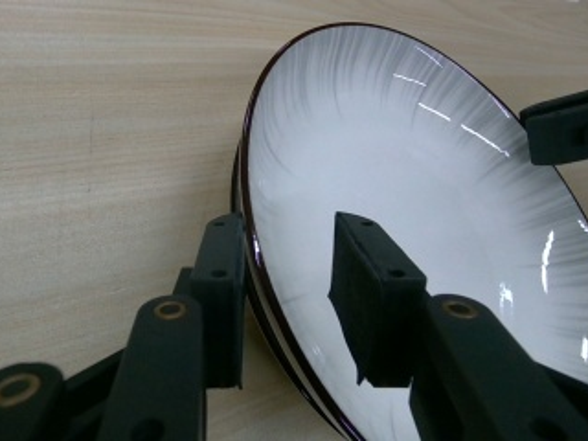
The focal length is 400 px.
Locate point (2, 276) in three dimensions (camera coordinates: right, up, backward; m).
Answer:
(-0.092, -0.018, -0.118)

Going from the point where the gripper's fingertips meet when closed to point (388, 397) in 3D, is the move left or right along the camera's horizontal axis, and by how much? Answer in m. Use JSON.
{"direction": "right", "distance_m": 0.033}

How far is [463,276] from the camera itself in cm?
20.2

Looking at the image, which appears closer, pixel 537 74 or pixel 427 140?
pixel 427 140

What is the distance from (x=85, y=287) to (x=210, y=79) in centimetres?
10.6

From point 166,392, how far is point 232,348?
2.5 centimetres

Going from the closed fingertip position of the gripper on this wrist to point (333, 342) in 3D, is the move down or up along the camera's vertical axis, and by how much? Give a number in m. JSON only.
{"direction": "down", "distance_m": 0.036}

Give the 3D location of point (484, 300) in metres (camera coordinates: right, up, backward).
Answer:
(0.092, -0.039, -0.201)

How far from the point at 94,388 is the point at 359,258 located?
5.5 cm

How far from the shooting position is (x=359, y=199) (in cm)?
18.5

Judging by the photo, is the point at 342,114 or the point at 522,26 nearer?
the point at 342,114

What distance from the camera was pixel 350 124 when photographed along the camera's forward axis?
187 mm

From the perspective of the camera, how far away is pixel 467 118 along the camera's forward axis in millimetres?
212

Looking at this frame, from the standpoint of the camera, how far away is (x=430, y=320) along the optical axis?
7.0 cm

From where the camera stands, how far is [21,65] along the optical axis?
14.0 cm

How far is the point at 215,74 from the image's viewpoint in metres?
0.18

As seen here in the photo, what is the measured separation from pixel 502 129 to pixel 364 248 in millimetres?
167

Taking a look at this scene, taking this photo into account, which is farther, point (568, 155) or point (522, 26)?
point (522, 26)

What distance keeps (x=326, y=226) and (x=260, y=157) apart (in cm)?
4.2

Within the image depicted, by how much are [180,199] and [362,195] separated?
3.24 inches

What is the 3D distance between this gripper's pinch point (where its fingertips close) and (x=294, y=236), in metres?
0.05

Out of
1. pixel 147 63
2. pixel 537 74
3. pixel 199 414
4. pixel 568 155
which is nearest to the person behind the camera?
pixel 199 414

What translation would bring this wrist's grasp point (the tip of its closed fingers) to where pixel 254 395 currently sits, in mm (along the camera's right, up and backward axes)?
(-14, -57, -32)

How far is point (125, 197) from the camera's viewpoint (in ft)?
0.47

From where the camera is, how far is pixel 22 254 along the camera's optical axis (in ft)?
0.40

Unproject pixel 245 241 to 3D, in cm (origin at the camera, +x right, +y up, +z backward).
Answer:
(-1.2, -0.5, -9.4)

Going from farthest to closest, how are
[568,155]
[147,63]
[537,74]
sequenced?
[537,74], [568,155], [147,63]
